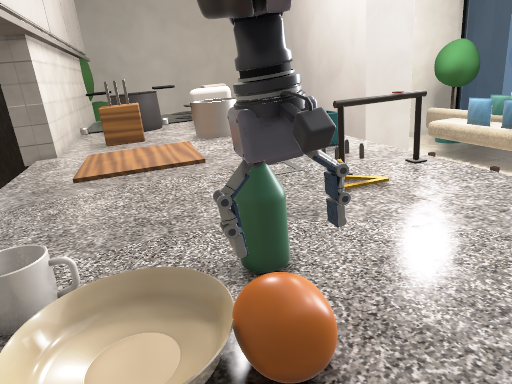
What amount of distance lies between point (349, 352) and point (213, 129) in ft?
5.643

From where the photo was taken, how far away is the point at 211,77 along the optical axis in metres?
4.866

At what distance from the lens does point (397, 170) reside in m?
1.135

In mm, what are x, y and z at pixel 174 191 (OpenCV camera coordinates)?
(-255, -2, 1135)

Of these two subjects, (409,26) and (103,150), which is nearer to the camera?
(103,150)

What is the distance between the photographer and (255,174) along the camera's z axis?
0.588 metres

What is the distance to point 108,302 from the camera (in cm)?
52.1

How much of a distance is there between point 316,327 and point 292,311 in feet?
0.097

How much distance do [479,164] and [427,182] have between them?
390.5cm

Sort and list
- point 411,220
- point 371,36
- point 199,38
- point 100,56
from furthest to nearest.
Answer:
point 199,38 → point 100,56 → point 371,36 → point 411,220

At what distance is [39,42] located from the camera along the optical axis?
1.961 meters

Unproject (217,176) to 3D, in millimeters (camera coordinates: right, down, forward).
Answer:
(-134, -54, 1259)

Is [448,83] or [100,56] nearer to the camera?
[100,56]

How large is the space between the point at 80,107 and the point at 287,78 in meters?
3.033

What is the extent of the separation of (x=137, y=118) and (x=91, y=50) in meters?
2.888

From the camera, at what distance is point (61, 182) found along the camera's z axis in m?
1.379

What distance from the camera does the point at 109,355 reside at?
45.8 centimetres

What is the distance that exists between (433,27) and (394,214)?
606.0cm

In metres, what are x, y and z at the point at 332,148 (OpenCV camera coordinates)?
(0.321, -0.183, 1.521)

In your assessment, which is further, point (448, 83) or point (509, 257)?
point (448, 83)

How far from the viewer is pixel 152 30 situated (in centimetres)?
449.9

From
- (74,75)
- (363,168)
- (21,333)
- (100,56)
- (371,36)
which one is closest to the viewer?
(21,333)

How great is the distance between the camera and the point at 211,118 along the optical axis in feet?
6.586
